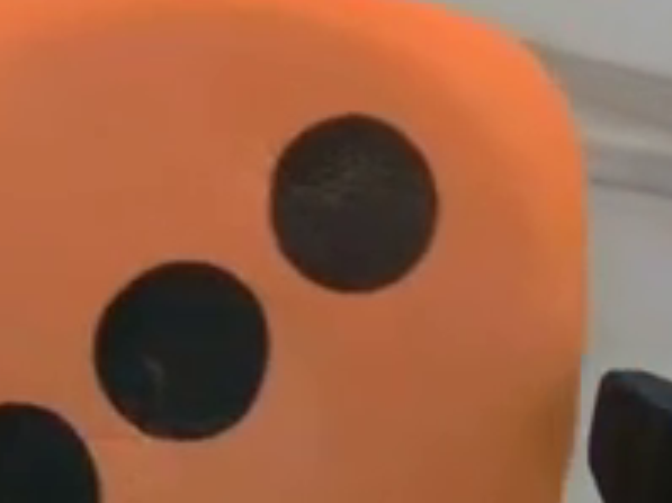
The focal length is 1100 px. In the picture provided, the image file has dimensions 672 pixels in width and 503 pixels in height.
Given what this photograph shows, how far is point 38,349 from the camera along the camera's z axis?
10.5 centimetres

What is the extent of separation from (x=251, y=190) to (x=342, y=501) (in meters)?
0.033

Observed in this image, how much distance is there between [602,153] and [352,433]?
0.103 m

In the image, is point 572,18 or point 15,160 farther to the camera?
point 572,18

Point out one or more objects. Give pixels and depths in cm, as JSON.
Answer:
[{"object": "orange-red die", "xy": [190, 342], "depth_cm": 10.8}]

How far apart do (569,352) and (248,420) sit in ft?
0.110

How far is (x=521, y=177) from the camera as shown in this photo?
0.376ft

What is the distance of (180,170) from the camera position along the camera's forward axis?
107mm

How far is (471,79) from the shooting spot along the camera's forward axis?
0.114 meters

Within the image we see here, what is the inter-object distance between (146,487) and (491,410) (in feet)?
0.116

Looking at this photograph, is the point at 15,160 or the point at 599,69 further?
the point at 599,69

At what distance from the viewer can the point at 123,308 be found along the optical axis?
0.350 ft

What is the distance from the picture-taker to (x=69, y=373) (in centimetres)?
10.6

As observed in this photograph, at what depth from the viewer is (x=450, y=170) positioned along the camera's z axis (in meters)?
0.113

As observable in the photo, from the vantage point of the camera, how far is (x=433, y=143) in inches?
4.41

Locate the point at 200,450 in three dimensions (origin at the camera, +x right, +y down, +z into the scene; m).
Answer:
(-0.014, 0.020, 0.109)

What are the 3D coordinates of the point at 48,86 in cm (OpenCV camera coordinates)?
(-2.8, -1.6, 10.5)

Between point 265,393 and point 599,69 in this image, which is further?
point 599,69
